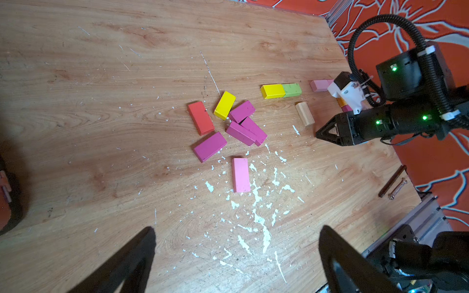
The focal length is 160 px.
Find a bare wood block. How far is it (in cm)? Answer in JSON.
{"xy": [302, 106], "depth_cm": 43.7}
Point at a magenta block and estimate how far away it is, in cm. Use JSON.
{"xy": [206, 150], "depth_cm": 30.0}
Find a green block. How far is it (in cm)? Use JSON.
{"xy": [292, 88], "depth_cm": 43.8}
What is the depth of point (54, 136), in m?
0.240
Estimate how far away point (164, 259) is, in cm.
23.9
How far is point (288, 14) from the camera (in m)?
0.584
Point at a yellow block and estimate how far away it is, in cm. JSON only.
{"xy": [227, 101], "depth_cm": 35.3}
